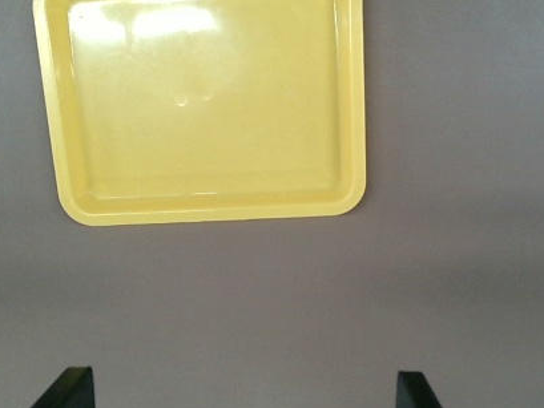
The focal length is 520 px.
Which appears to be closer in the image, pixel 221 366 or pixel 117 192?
pixel 117 192

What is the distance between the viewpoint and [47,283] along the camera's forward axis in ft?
2.021

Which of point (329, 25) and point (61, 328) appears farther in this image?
point (61, 328)

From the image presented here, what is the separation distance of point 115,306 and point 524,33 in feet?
1.803

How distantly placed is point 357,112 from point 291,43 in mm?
102

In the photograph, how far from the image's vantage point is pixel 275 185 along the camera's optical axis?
1.892ft

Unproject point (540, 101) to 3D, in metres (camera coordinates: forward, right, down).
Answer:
(0.541, 0.289, -0.110)

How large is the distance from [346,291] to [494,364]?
201mm

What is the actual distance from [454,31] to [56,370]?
0.608 m

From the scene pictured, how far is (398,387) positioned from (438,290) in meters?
0.474

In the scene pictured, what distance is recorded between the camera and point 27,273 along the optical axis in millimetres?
615

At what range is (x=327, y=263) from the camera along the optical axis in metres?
0.592

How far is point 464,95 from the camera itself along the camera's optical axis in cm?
54.4

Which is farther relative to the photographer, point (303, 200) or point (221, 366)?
point (221, 366)

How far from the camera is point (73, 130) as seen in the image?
564 millimetres

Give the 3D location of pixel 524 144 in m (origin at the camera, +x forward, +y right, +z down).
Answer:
(0.551, 0.276, -0.065)

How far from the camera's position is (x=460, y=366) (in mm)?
612

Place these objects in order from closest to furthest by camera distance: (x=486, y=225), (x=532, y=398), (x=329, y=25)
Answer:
(x=329, y=25) < (x=486, y=225) < (x=532, y=398)

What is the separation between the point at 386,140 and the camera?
558mm

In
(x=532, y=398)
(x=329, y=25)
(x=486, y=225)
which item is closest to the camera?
(x=329, y=25)

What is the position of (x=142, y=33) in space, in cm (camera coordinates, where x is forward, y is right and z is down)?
(54.7, -13.7, -18.2)

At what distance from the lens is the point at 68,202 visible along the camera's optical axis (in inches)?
22.20

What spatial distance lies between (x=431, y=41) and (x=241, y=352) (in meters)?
0.415
